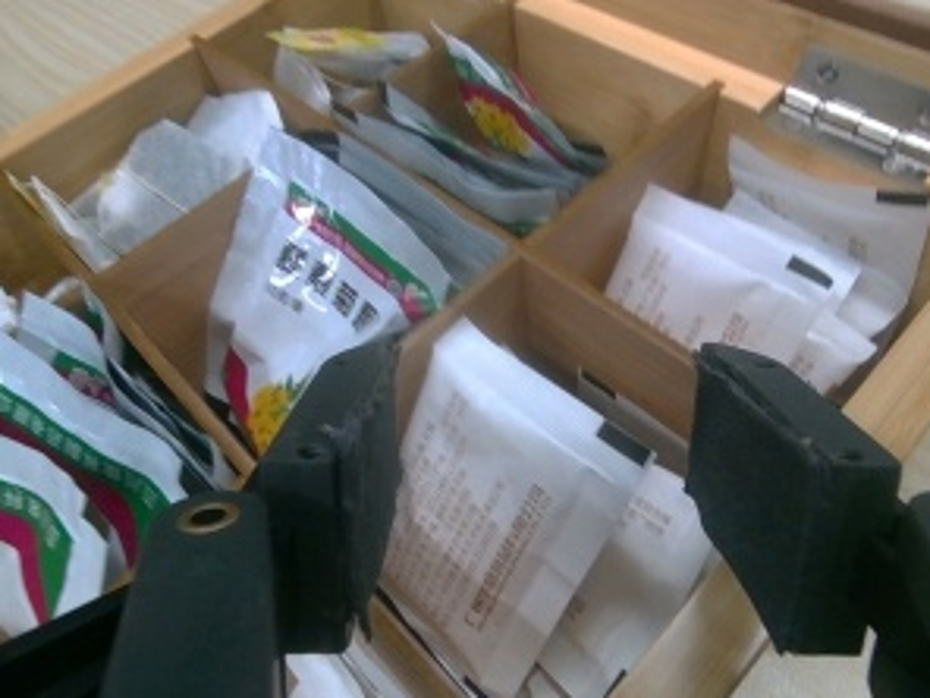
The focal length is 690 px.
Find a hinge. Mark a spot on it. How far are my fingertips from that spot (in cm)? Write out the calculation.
Where the fingertips would meet: pixel (536, 386), depth ≈ 11.2 cm
Hinge: pixel (846, 102), depth ≈ 15.7 cm
Ahead = object depth - fingertip depth = 15.7 - 11.2 = 4.5 cm
Right of the fingertips ≈ 7.5 cm
Down from the fingertips ≈ -6.3 cm
Distance = √(ahead² + right² + down²) = √(4.5² + 7.5² + (-6.3)²) = 10.8 cm
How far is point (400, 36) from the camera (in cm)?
22.1
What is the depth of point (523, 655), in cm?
13.2
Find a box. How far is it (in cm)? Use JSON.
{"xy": [658, 73], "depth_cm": 17.6}
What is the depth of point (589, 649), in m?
0.133
